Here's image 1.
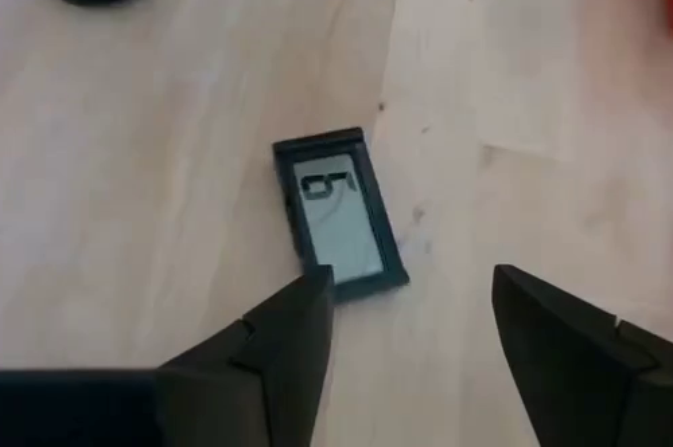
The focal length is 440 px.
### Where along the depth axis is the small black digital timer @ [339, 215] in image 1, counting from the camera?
6.3 in

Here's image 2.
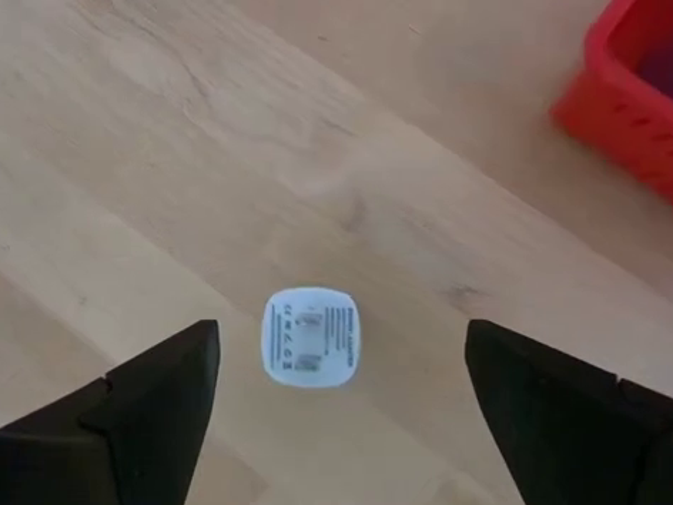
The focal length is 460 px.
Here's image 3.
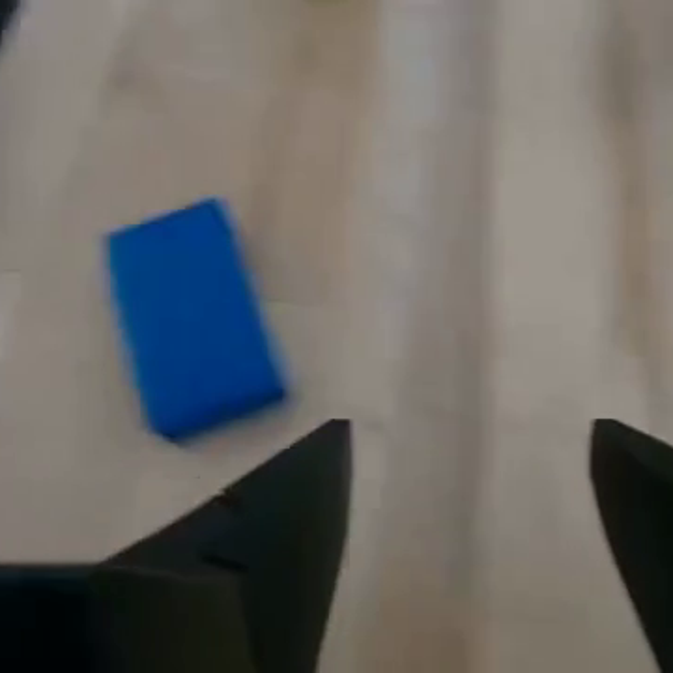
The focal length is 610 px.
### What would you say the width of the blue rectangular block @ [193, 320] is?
1.4 in

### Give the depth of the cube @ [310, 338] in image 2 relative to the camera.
5.1 in

